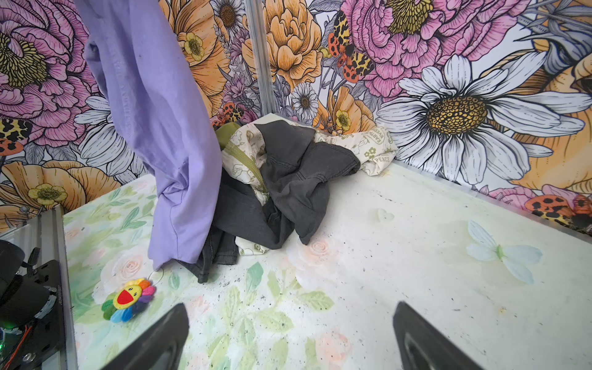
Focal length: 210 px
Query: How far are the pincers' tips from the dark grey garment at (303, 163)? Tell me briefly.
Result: I estimate 15.3 inches.
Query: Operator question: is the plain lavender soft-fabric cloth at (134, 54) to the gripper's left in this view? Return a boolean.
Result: true
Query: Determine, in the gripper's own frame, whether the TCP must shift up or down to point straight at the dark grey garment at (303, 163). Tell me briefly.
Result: Move the gripper down.
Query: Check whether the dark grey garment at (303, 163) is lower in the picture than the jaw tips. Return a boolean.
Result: False.
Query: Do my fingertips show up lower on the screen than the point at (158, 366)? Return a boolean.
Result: False.
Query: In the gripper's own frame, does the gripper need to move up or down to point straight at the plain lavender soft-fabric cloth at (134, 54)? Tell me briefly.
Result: Move the gripper up.
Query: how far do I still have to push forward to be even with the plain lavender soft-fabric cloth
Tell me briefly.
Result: Around 9.9 inches forward.
